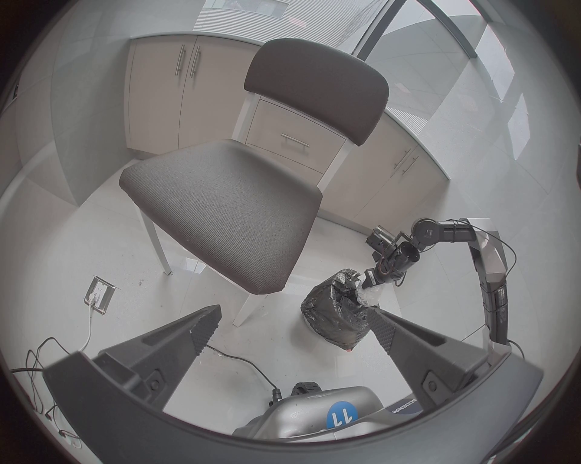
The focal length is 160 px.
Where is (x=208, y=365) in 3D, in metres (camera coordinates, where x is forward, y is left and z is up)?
(0.381, 0.269, -0.439)

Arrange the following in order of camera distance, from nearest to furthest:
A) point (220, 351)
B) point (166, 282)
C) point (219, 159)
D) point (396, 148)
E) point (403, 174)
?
point (219, 159)
point (220, 351)
point (166, 282)
point (396, 148)
point (403, 174)

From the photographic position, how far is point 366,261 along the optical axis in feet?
3.536

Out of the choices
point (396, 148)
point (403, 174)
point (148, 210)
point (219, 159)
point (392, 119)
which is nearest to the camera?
point (148, 210)

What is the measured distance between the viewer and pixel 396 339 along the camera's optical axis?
0.062m

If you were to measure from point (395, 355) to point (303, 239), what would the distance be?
0.798ft

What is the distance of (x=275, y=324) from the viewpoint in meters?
0.572

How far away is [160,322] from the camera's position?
39.3cm

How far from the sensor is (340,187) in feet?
2.960

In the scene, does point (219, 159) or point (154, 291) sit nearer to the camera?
point (219, 159)

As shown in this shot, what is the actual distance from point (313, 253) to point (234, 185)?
702mm

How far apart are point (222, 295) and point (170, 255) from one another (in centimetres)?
27.8

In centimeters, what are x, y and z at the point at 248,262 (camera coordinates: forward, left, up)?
(20.3, 5.6, -4.0)

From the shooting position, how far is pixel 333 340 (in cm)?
46.4

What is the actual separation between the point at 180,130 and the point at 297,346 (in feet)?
3.803

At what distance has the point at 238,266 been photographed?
0.642ft

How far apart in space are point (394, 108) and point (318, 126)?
39.0cm

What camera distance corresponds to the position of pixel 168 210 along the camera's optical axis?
0.621 feet

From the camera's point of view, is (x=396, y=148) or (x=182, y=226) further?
(x=396, y=148)

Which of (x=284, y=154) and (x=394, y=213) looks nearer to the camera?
(x=284, y=154)

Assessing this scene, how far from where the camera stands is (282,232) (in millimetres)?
267

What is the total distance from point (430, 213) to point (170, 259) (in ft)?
5.053

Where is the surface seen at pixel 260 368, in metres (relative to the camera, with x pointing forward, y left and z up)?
(0.440, 0.107, -0.482)
